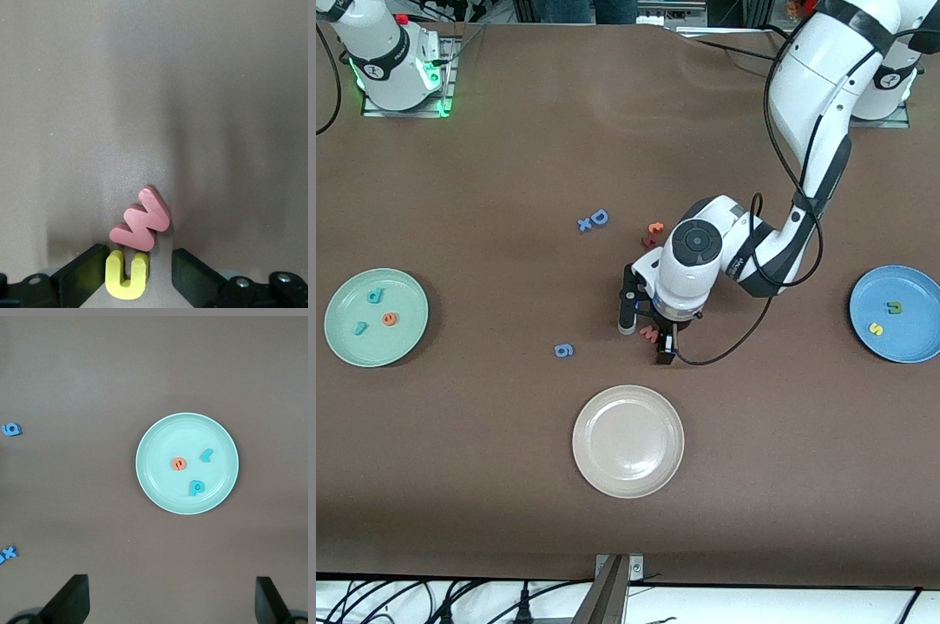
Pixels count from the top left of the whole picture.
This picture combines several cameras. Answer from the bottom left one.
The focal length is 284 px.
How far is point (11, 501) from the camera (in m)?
0.601
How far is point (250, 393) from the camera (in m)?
0.542
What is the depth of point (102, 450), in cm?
57.3
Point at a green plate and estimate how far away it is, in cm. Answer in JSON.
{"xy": [150, 481], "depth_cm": 56.8}
